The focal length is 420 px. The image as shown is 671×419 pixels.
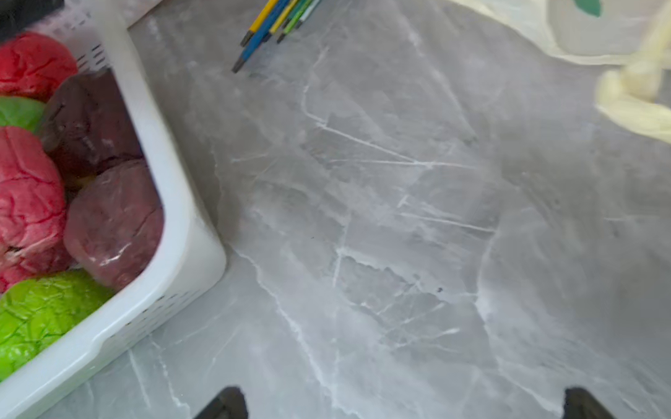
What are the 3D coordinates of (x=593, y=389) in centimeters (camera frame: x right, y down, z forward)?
(14.4, 9.3, 22.0)

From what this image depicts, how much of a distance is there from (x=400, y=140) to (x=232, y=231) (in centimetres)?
13.8

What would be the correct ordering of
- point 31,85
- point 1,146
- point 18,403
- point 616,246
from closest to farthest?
1. point 18,403
2. point 616,246
3. point 1,146
4. point 31,85

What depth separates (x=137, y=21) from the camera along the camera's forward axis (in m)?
0.420

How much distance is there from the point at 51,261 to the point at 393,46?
0.273m

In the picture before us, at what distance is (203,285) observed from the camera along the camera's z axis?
289mm

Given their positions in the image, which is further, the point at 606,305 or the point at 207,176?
the point at 207,176

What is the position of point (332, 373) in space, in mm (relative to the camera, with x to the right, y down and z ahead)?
(1, 94, 270)

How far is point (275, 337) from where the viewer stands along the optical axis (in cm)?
28.9

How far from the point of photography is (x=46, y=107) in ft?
1.060

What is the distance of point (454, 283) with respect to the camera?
0.260 metres

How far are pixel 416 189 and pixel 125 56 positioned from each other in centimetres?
19.1

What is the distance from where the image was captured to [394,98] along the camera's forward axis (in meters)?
0.311

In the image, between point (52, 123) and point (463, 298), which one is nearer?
point (463, 298)

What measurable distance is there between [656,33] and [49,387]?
10.96 inches

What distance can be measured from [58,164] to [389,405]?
256mm

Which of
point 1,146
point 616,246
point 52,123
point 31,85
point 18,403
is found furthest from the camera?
point 31,85

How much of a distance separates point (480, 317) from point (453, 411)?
0.051 metres

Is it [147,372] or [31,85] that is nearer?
[147,372]

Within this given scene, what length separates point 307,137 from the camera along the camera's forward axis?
1.068 feet

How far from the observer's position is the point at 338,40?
34.3cm

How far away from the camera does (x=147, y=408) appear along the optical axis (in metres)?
0.305

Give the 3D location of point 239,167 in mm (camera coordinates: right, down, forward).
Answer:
(-71, -32, 337)
